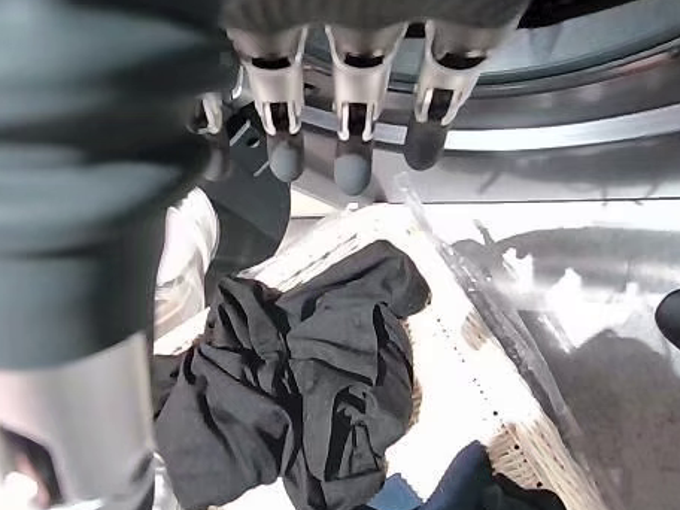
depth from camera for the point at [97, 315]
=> 5.7 centimeters.
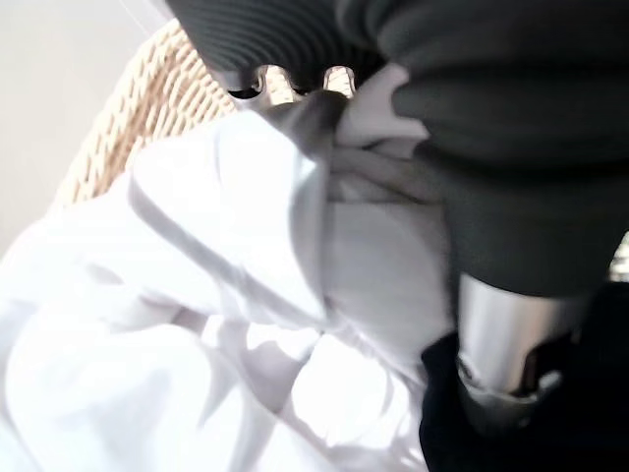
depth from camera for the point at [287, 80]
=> 9.4 centimeters.
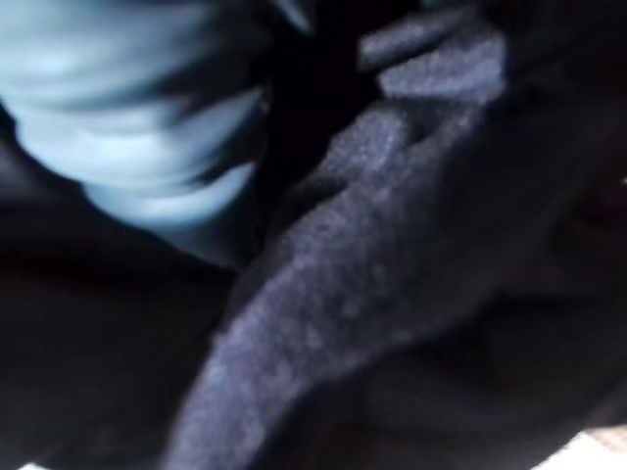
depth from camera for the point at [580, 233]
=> 9.3 centimeters.
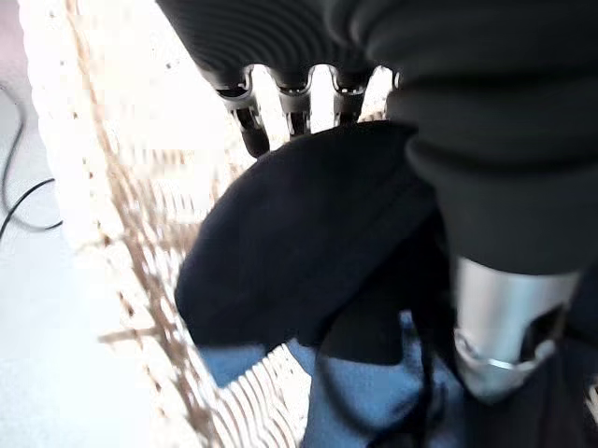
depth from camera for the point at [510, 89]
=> 5.1 centimeters.
